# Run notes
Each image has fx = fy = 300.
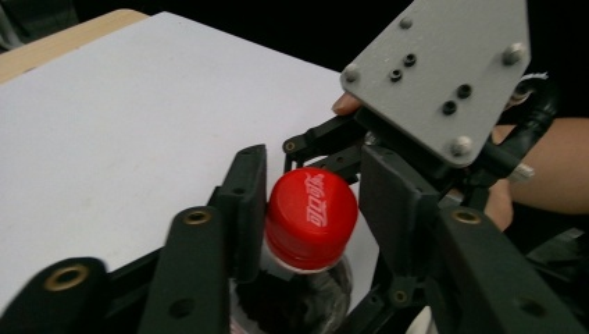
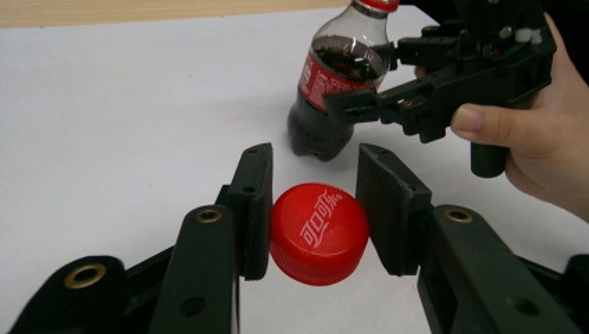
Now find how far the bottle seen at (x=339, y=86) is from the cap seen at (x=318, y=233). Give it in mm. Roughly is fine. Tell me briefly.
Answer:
About 156 mm.
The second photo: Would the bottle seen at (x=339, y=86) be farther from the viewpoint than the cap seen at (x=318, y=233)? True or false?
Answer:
true
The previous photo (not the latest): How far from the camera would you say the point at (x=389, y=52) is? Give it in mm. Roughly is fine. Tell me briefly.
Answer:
About 119 mm.
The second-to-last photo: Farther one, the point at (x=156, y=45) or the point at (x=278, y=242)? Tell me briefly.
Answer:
The point at (x=156, y=45) is the farther one.
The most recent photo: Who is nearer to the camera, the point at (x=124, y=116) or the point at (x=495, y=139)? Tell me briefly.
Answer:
The closer one is the point at (x=495, y=139).
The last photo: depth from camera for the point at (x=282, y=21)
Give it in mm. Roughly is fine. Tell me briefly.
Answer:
The depth is 417 mm.
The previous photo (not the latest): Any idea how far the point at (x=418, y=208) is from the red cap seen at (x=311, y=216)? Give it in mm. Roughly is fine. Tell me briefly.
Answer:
Just about 31 mm.
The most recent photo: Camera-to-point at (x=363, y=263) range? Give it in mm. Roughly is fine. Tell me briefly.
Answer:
237 mm or so.
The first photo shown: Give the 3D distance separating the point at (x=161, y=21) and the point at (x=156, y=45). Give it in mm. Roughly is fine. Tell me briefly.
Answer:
Approximately 82 mm.
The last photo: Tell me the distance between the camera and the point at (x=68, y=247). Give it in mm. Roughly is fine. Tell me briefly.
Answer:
Depth: 194 mm.
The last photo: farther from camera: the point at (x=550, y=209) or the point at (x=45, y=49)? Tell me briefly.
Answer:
It would be the point at (x=550, y=209).
